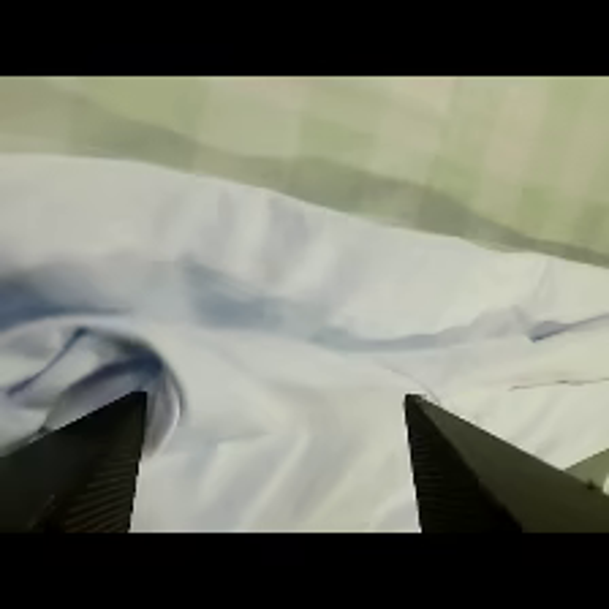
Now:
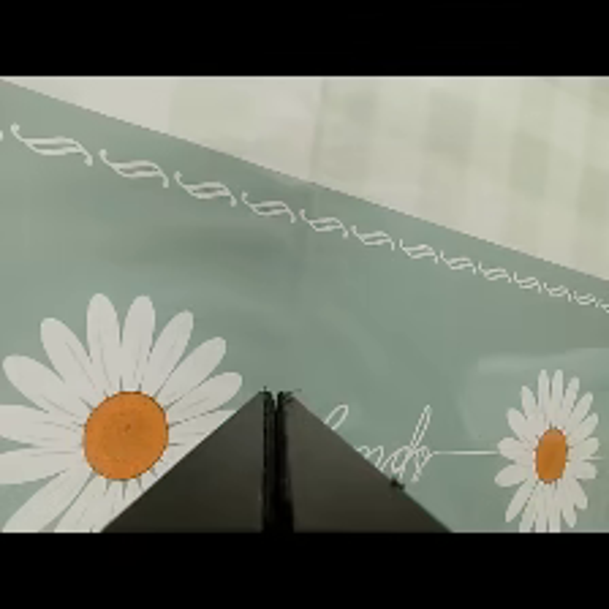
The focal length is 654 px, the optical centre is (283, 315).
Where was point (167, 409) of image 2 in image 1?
out of view
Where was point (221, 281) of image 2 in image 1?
out of view
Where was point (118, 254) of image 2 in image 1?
out of view
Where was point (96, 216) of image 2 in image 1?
out of view
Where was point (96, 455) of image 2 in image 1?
out of view
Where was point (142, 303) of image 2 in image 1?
out of view
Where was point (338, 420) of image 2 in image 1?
out of view
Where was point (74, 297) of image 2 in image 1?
out of view
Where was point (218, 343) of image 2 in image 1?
out of view
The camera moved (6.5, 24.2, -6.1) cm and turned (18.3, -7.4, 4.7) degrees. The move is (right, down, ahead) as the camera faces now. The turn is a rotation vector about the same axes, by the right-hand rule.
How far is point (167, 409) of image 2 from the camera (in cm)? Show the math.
Same point in image 1: out of view, so can't triangulate
Depth by eye ≈ 28.9 cm
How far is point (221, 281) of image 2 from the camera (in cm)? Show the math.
Same point in image 1: out of view, so can't triangulate
Depth by eye ≈ 30.4 cm
